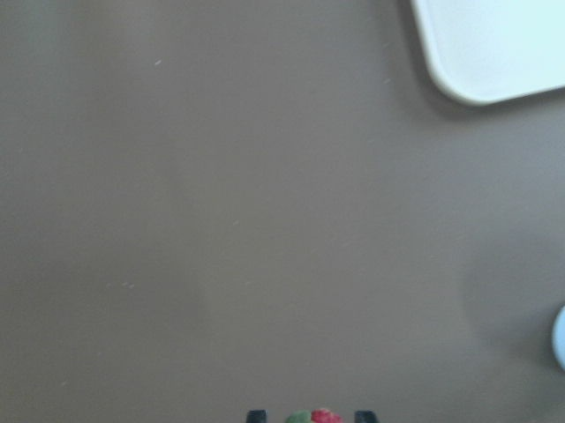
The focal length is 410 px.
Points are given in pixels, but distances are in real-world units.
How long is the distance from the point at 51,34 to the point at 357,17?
0.755 ft

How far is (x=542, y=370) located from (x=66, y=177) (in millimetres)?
376

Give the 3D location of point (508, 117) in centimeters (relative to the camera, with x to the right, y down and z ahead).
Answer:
(18.8, -8.1, 34.2)

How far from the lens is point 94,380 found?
0.261 metres

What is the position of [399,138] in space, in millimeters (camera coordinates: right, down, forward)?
(91, -59, 322)

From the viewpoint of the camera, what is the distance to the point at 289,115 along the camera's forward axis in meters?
0.309

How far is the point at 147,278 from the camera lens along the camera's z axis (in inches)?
10.85

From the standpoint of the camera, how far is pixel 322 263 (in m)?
0.297

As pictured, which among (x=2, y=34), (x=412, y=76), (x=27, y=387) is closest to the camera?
(x=27, y=387)

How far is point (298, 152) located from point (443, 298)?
0.507ft

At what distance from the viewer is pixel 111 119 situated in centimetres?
28.7

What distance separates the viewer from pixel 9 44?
28.3 centimetres

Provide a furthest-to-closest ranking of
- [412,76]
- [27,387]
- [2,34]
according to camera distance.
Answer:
[412,76] > [2,34] > [27,387]

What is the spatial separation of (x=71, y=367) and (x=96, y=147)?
0.145 metres

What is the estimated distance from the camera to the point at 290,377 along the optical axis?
28.1 centimetres

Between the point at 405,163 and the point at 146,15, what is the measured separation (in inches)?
8.83

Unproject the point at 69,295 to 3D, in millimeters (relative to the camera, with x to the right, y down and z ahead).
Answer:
(-139, 53, 266)

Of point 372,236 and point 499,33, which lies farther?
point 499,33

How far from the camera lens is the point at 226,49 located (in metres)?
0.308

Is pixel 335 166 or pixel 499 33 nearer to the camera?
pixel 335 166

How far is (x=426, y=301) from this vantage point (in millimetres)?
306

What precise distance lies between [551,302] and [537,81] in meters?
0.187

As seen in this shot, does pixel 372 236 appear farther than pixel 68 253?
Yes
